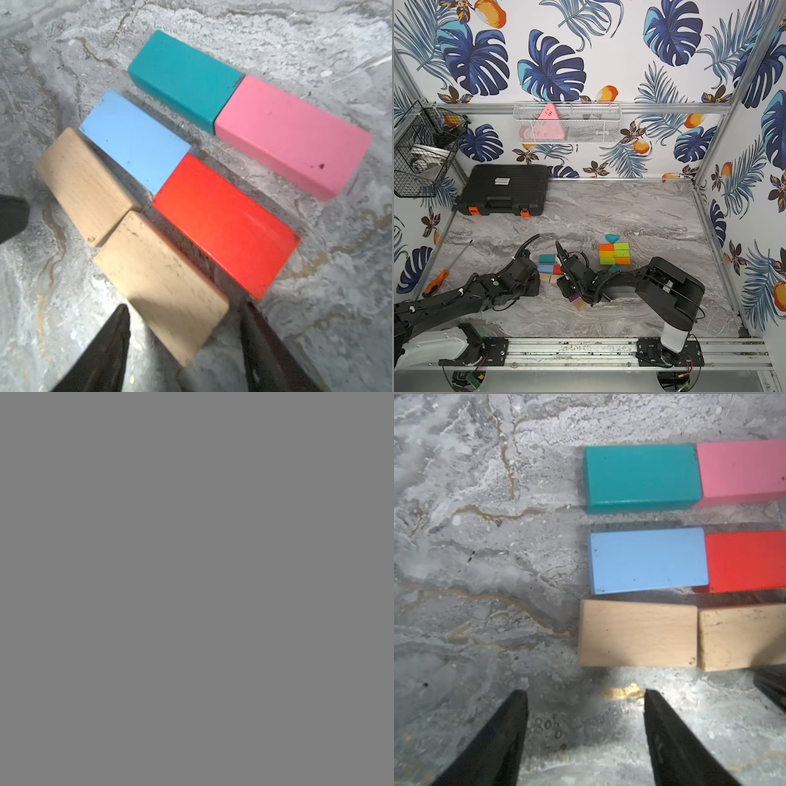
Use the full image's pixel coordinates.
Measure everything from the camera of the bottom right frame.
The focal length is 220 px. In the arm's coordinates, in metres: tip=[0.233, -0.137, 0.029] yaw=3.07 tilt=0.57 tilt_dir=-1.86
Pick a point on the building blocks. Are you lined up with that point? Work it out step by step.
Building blocks: at (755, 560)
Going straight down, the gripper lands at: (581, 684)
Gap right in the image: about 0.092 m
Gap up in the image: about 0.062 m
Image right, in the arm's axes = (cos(yaw), sin(yaw)) = (cos(3.07), sin(3.07)) = (-0.997, 0.072)
Image up, in the arm's axes = (-sin(yaw), cos(yaw)) = (-0.072, -0.997)
Move = gap right * image right + gap up * image up = 0.092 * (-0.997, 0.072) + 0.062 * (-0.072, -0.997) = (-0.096, -0.055) m
Target = tip + move = (0.233, -0.137) + (-0.096, -0.055) = (0.137, -0.192) m
Length of the move = sqrt((-0.096)^2 + (-0.055)^2) = 0.111 m
Lined up (within 0.02 m)? 0.111 >= 0.02, so no
